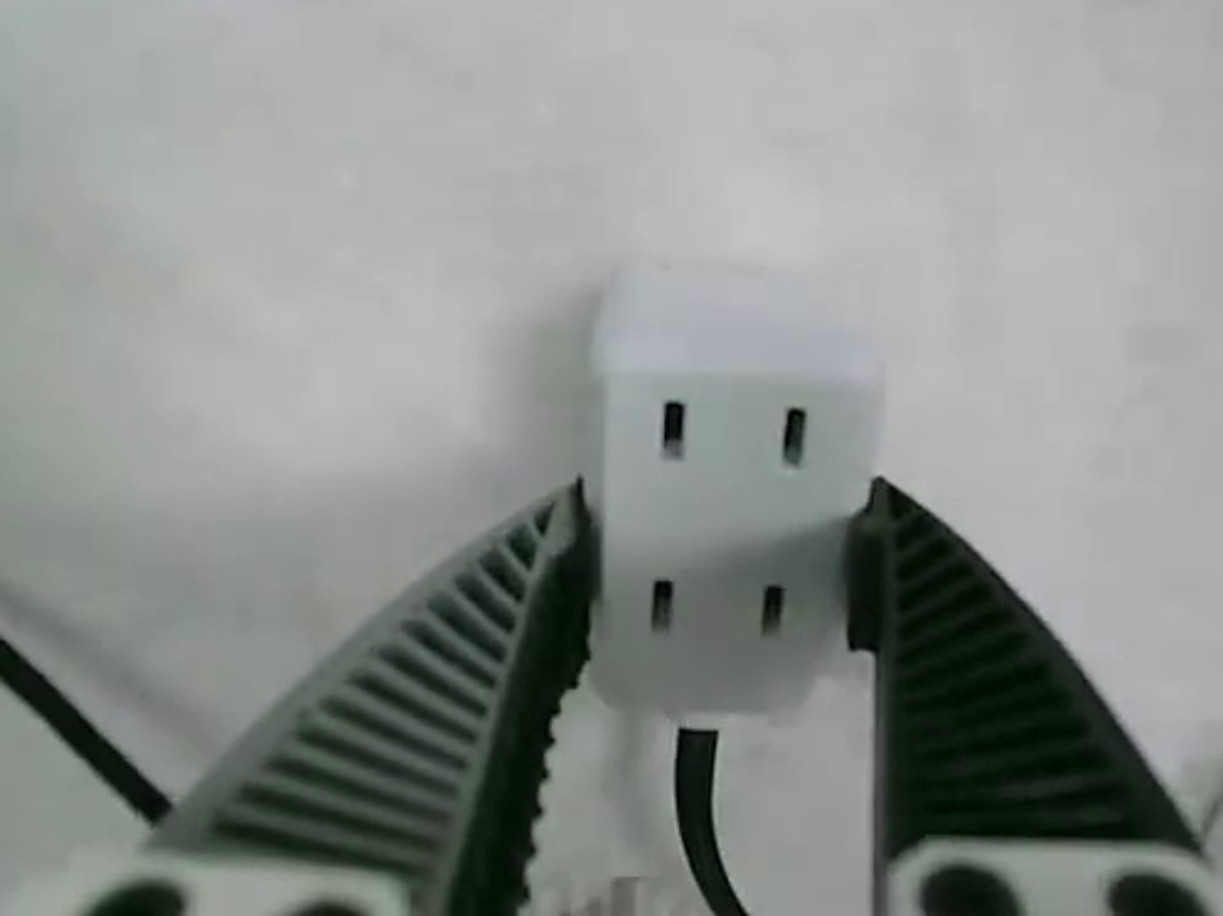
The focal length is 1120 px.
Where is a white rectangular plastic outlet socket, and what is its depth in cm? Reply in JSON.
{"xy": [732, 380], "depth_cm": 11.1}
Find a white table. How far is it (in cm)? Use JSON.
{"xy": [1059, 30], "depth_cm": 11.1}
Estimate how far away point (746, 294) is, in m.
0.12
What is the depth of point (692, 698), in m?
0.12
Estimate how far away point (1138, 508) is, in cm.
14.8
